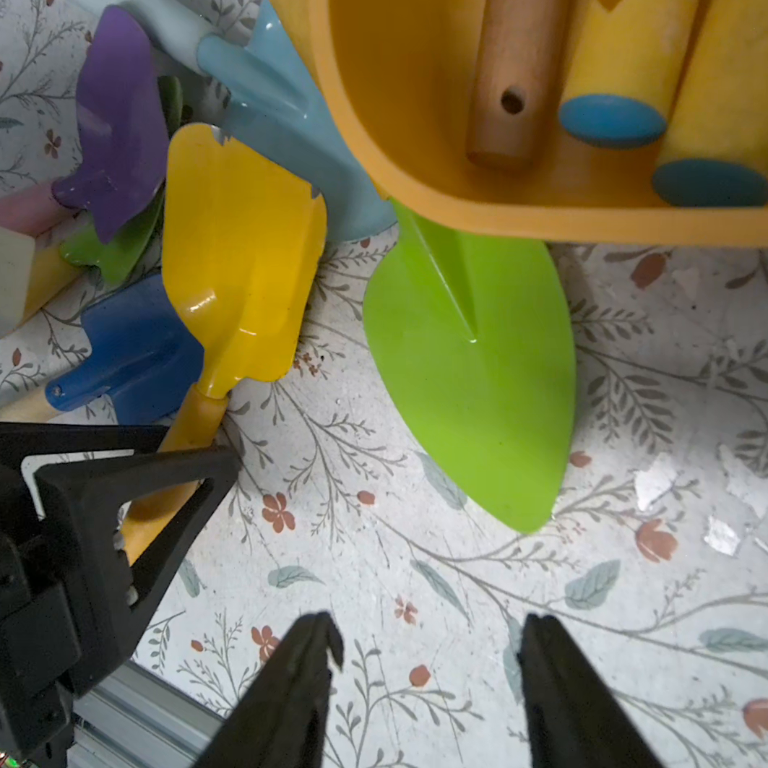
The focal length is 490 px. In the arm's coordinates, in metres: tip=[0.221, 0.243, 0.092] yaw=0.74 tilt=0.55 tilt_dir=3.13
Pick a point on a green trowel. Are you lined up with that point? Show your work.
Green trowel: pixel (472, 375)
Spot straight below the gripper: (526, 504)
Error right in the image ≈ -0.022 m
Error up in the image ≈ 0.039 m
Image right, in the arm's axes = (cos(yaw), sin(yaw)) = (cos(0.74), sin(0.74)) = (0.738, 0.674)
Image up, in the arm's axes = (-sin(yaw), cos(yaw)) = (-0.674, 0.738)
Move = error right × image right + error up × image up = -0.022 × (0.738, 0.674) + 0.039 × (-0.674, 0.738) = (-0.043, 0.014) m
Goal = tip + move = (0.221, 0.243) + (-0.043, 0.014) = (0.178, 0.257) m
Length of the move = √((-0.043)² + 0.014²) = 0.045 m
Lined up (within 0.02 m)? 0.045 ≥ 0.02, so no
